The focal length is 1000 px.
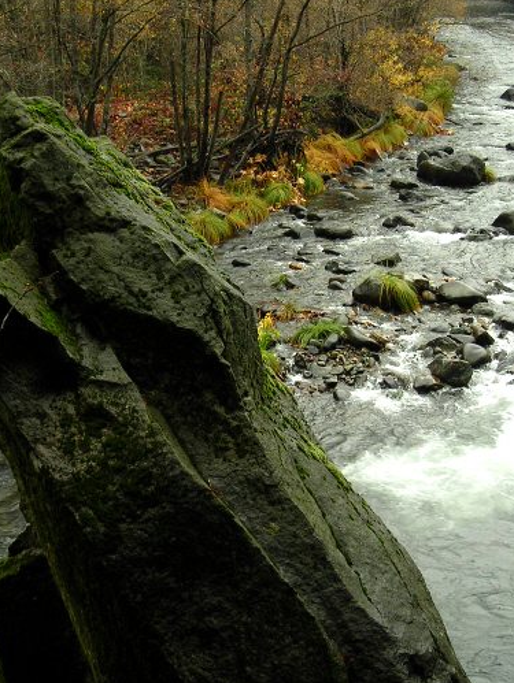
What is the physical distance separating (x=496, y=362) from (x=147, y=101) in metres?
15.8

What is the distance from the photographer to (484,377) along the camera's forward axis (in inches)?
597

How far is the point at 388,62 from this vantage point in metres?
30.4

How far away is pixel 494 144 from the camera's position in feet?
98.1

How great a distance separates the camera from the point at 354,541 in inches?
259

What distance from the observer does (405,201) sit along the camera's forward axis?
24577 mm

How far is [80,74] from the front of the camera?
838 inches

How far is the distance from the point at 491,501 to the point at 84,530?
7330 millimetres

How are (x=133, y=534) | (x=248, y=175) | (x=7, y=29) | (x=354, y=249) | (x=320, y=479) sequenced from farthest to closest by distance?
(x=248, y=175), (x=354, y=249), (x=7, y=29), (x=320, y=479), (x=133, y=534)

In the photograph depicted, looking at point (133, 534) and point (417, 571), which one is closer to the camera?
point (133, 534)

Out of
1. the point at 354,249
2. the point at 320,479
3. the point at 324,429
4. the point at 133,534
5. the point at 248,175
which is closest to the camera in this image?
the point at 133,534

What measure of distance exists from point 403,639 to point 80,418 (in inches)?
93.5

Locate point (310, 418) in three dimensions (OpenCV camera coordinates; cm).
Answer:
(75, 108, 1410)

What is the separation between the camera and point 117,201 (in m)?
6.90

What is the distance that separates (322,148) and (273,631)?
75.6 feet

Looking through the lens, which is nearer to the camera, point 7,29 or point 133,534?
point 133,534

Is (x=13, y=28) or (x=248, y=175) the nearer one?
(x=13, y=28)

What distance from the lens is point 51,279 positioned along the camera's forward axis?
640cm

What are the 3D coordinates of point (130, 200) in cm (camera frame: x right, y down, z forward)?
(-90, -101, 718)

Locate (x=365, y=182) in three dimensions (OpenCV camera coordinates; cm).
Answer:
(284, -417, 2644)

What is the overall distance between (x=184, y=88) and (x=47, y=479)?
61.9 feet

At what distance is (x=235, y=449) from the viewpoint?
630 cm

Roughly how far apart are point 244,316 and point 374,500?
212 inches
